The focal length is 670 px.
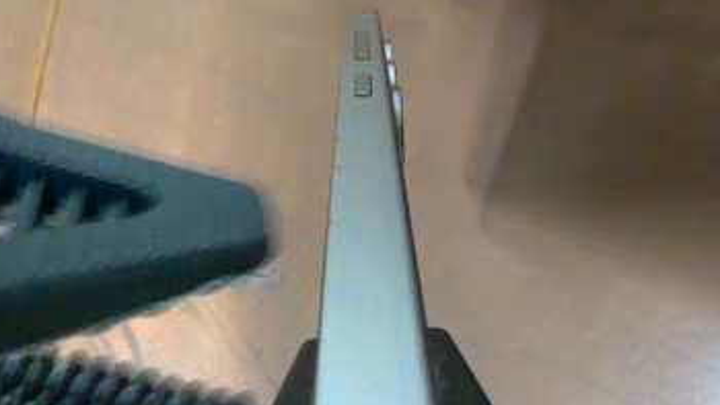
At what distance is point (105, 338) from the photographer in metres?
0.452

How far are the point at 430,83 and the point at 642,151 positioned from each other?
0.270 ft

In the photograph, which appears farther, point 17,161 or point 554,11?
point 554,11

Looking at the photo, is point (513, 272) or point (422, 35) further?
point (422, 35)

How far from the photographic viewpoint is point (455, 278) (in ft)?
0.708

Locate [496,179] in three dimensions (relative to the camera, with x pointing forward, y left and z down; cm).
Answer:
(20.6, -4.2, -0.7)

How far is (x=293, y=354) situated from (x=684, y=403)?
0.162 meters

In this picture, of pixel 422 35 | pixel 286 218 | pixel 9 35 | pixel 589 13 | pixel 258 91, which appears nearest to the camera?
pixel 589 13

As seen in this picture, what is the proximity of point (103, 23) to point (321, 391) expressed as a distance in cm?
52.2

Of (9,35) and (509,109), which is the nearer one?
(509,109)

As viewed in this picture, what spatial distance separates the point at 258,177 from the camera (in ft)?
1.036

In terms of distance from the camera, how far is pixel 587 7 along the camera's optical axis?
0.185 m

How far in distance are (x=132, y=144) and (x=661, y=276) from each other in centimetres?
36.9

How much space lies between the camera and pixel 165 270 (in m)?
0.085

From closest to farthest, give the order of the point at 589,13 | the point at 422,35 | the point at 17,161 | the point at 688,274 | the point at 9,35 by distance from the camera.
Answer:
1. the point at 17,161
2. the point at 688,274
3. the point at 589,13
4. the point at 422,35
5. the point at 9,35

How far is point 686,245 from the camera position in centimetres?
16.0

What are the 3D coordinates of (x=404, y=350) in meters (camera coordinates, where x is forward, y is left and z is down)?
(0.074, -0.005, 0.016)

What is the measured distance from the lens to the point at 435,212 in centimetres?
22.5

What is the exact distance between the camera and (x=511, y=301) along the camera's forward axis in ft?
0.652

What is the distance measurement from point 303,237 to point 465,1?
119mm

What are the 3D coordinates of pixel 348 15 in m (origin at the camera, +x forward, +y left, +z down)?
(0.271, 0.005, -0.077)

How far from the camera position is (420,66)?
23.6cm

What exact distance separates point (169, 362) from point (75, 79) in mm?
311
